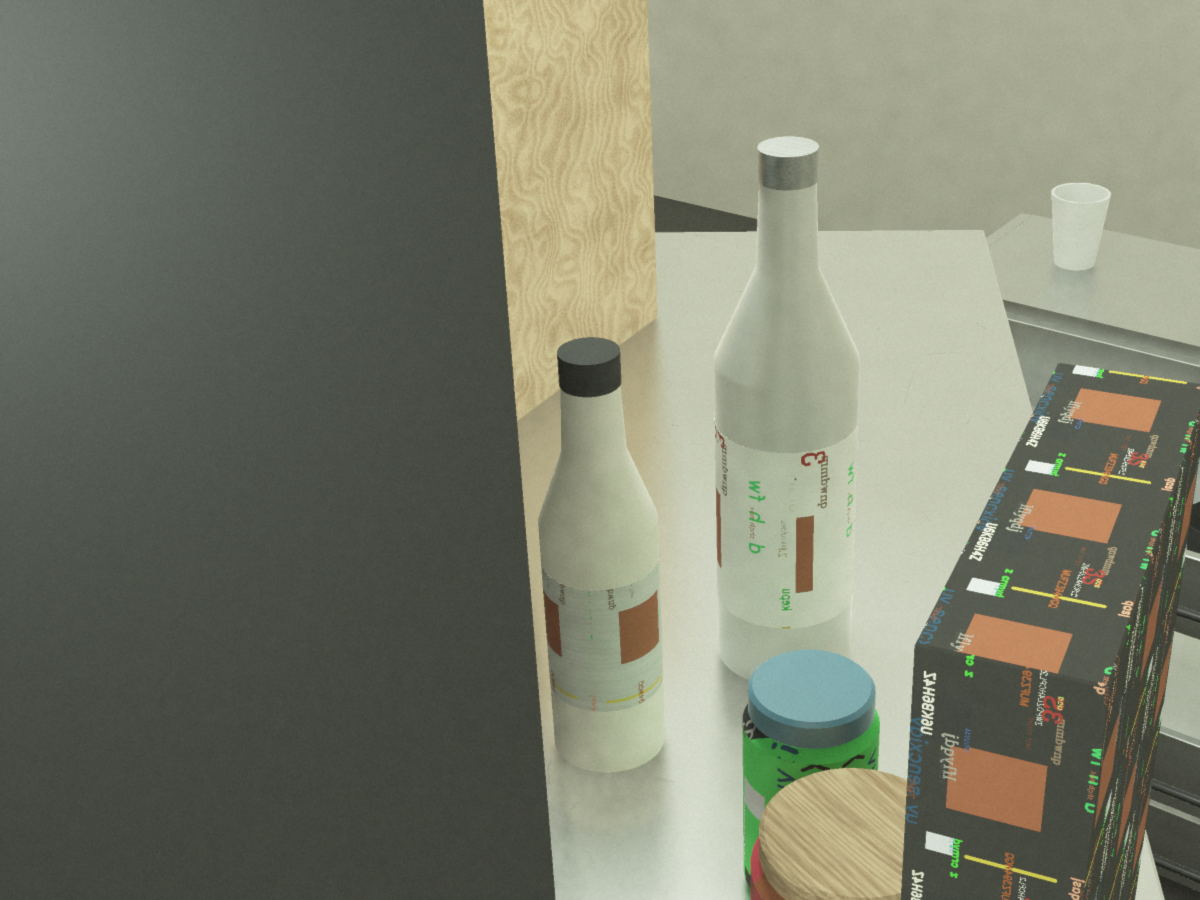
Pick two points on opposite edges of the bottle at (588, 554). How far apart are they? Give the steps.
True size ~ 5.8 cm
Opposite edges: (541, 557), (658, 551)
Size in pixels = sqrt((658 - 541)**2 + (557 - 551)**2) = 117 px
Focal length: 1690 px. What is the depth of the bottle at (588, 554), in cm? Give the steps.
Distance = focal length * true size / size in pixels = 1690 * 5.8 / 117 = 83.8 cm
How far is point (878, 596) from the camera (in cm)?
101.4
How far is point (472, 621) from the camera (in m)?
0.496
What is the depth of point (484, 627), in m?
0.498
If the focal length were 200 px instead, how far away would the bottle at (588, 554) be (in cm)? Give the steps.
Distance = focal length * true size / size in pixels = 200 * 5.8 / 117 = 9.9 cm
